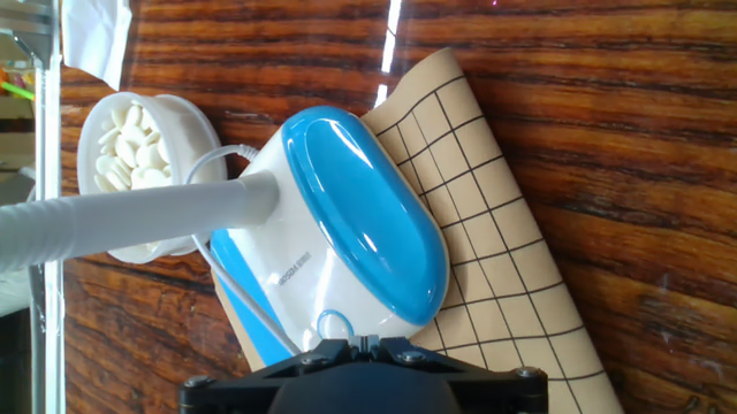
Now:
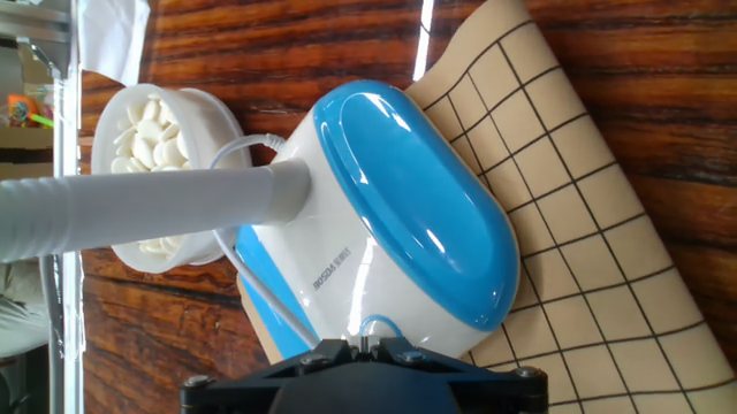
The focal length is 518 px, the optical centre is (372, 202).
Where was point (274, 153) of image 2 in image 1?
[247, 161]
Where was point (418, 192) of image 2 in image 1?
[368, 209]
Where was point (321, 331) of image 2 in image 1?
[285, 322]
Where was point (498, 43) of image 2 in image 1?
[434, 92]
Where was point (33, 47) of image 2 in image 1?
[16, 39]
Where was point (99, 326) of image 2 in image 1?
[80, 304]
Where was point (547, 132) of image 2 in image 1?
[471, 169]
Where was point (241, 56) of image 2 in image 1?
[218, 68]
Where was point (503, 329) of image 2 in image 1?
[435, 323]
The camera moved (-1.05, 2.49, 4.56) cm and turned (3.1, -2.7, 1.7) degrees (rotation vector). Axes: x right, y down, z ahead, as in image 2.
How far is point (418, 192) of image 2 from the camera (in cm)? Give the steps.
Match in image 1: (368, 209)
Lens distortion: small
Without the rotation = (368, 209) rotated by (-3.1, 2.7, -1.7) degrees = (393, 237)
Shift in y = 237 − 192 = 45 px
Pixels from centre = 237 − 202 = 35 px
Depth = (focal length × move down − pixels from centre × move ahead) / shift = (518 × 2.49 − 35 × 4.56) / 45 = (1289.82 − 159.6) / 45 = 1130.22 / 45 = 25.1 cm
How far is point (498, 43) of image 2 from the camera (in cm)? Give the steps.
Match in image 1: (434, 92)
Lens distortion: small
Without the rotation = (434, 92) rotated by (-3.1, 2.7, -1.7) degrees = (455, 118)
Shift in y = 118 − 43 = 75 px
Pixels from centre = 118 − 202 = -84 px
Depth = (focal length × move down − pixels from centre × move ahead) / shift = (518 × 2.49 − (-84) × 4.56) / 75 = (1289.82 − (-383.04)) / 75 = 1672.86 / 75 = 22.3 cm
